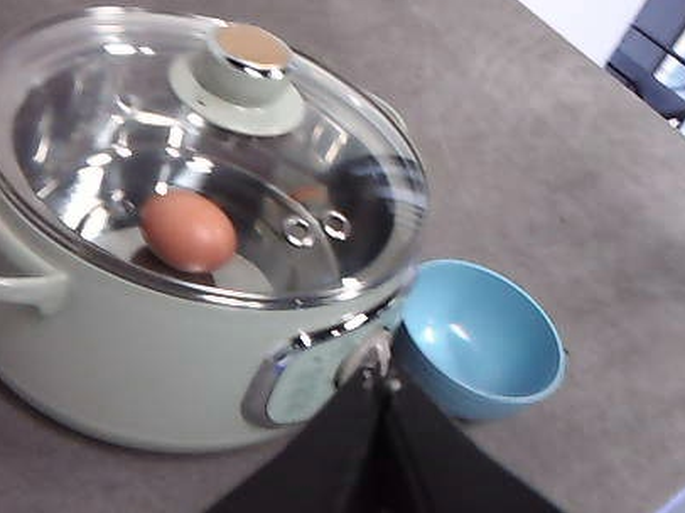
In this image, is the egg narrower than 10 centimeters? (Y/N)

Y.

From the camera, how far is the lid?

Relative to the camera, the lid sits at a depth of 44.8 centimeters.

